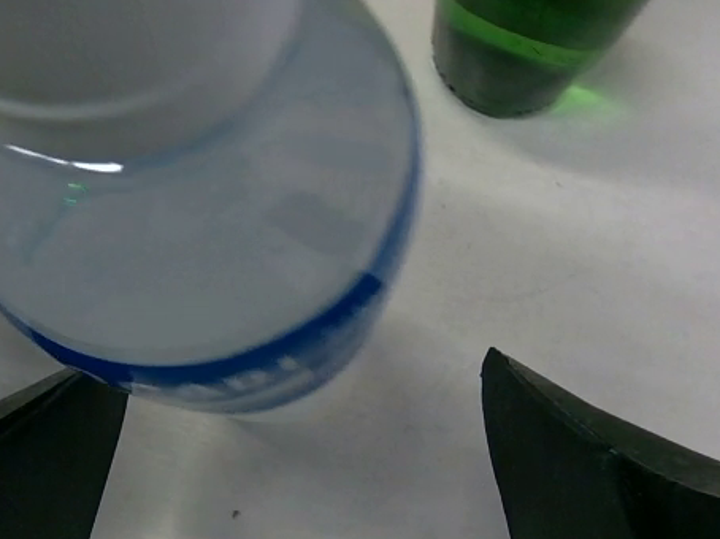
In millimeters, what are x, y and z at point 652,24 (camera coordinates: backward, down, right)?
(-272, -103, 123)

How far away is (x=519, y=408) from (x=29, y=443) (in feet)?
0.29

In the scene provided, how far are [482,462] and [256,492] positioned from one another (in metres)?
0.08

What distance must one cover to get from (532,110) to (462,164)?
0.03 metres

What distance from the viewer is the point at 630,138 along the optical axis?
0.26 m

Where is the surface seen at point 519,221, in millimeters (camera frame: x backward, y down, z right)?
(-245, -18, 61)

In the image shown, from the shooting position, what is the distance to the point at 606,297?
0.24 metres

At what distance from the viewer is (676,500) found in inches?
2.70

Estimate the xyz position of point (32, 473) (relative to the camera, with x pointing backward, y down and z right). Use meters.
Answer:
(-0.098, 0.034, -0.054)

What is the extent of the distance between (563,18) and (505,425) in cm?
12.8

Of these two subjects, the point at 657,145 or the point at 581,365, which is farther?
the point at 657,145

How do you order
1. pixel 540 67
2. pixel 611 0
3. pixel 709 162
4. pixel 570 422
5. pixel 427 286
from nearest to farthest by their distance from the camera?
pixel 570 422 < pixel 611 0 < pixel 540 67 < pixel 427 286 < pixel 709 162

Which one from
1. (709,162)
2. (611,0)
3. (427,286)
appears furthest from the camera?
(709,162)

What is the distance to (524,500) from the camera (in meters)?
0.12

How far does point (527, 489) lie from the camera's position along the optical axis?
11.7cm

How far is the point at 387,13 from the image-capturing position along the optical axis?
266 millimetres

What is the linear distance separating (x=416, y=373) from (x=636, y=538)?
0.498ft

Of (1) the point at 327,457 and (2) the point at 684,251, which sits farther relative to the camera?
(2) the point at 684,251

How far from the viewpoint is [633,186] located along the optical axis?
252mm

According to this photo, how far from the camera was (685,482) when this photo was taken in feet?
0.25

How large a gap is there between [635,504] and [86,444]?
0.10m

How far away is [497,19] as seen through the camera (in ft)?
0.66

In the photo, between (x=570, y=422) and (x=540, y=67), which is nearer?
(x=570, y=422)
